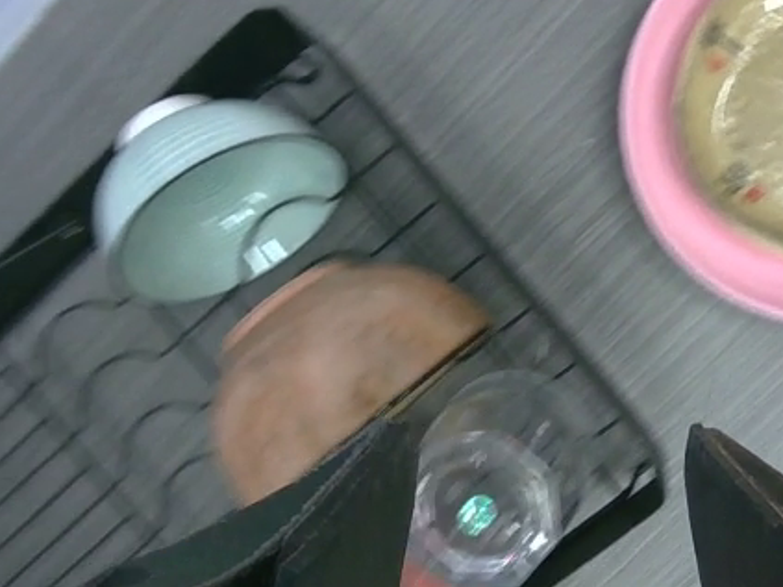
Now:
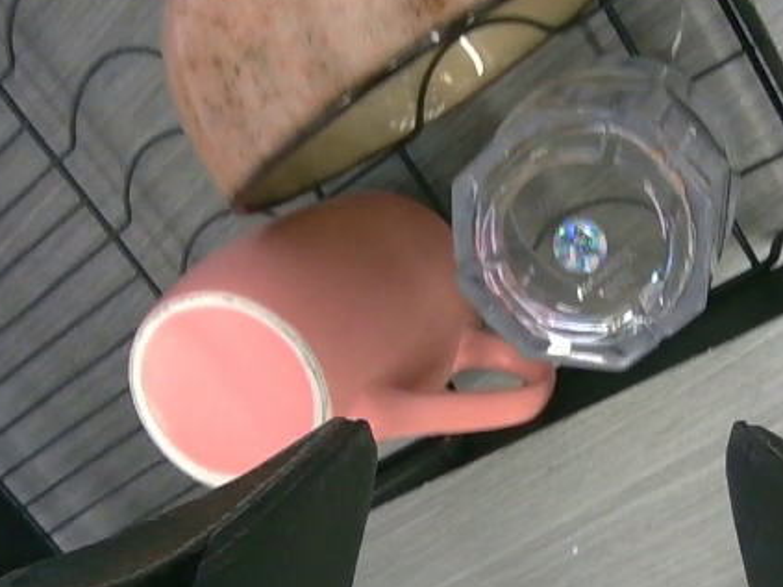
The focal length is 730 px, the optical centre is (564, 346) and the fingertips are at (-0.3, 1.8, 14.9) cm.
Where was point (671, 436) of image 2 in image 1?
out of view
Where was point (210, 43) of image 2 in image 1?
[246, 437]
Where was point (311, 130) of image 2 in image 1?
[306, 474]
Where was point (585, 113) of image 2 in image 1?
[469, 442]
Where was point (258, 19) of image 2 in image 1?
[275, 422]
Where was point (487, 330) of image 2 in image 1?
[431, 573]
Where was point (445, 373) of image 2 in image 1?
out of view
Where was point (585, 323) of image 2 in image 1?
[489, 561]
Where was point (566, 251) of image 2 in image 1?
[472, 516]
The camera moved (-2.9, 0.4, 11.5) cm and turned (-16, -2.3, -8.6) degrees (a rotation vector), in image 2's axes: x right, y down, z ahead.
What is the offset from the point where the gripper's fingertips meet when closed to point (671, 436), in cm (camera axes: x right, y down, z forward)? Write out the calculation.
Match in image 1: out of view, so can't triangulate
Estimated depth ≈ 31.2 cm
Right of the camera = (x - centre x) * depth / focal length = (671 - 564) * 31.2 / 730 = 4.6 cm
Down from the camera = (y - centre y) * depth / focal length = (436 - 346) * 31.2 / 730 = 3.8 cm
From the fingertips = (right, down, depth) - fingertips = (4.6, 3.8, 31.2) - (-0.3, 1.8, 14.9) = (4.9, 2.0, 16.3) cm
Would the fingertips close on that exact spot? no
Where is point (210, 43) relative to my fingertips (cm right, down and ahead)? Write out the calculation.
Match in image 1: (246, 437)
Lens distortion: small
Corrected for the turn = (246, 437) rotated by (16, 2.3, 8.6) degrees = (282, 186)
Shift in y = 186 - 43 = 143 px
Pixels from centre = 186 - 346 = -160 px
Depth = (focal length * move down - pixels from centre * move ahead) / shift = (730 * 0.4 - (-160) * 11.5) / 143 = (292 - (-1840)) / 143 = 2132 / 143 = 14.9 cm
Right of the camera = (x - centre x) * depth / focal length = (210 - 564) * 14.9 / 730 = -7.2 cm
Down from the camera = (y - centre y) * depth / focal length = (43 - 346) * 14.9 / 730 = -6.2 cm
From the fingertips = (right, down, depth) - fingertips = (-7.2, -6.2, 14.9) - (-0.3, 1.8, 14.9) = (-6.9, -8.0, 0.0) cm
Would the fingertips close on that exact spot? no
